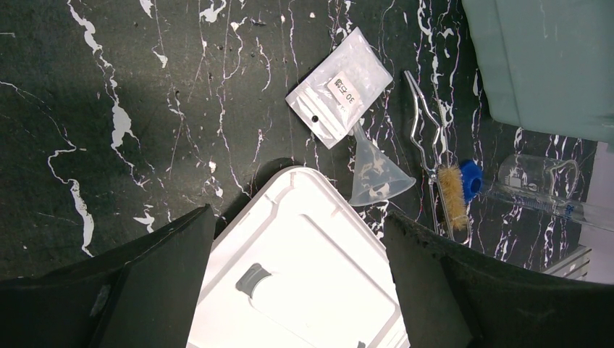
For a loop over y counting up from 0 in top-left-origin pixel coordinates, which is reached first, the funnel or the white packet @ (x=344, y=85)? the white packet
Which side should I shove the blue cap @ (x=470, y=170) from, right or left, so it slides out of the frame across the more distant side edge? right
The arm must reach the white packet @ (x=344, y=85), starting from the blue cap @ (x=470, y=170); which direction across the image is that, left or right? left
